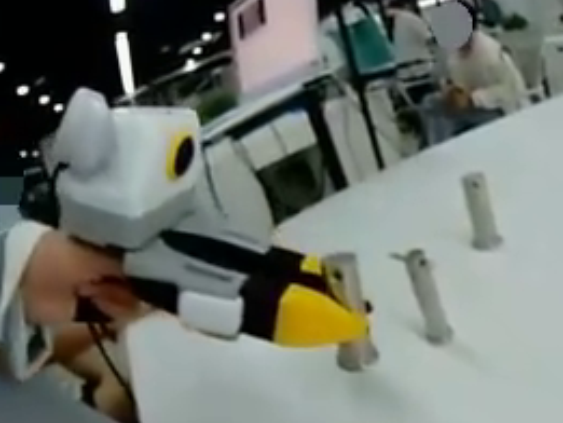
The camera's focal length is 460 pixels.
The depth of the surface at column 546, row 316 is 24.4 centimetres.
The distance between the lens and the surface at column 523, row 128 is 68.4 centimetres.
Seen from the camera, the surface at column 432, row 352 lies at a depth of 26.5 centimetres.
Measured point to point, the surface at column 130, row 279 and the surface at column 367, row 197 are 44.7 centimetres apart.
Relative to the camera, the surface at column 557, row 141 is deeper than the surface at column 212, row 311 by 34.1 centimetres.
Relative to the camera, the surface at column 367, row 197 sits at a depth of 62.4 centimetres.
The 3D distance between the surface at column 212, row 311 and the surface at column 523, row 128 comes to 66.2 centimetres.
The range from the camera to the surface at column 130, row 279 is 22.6 centimetres.
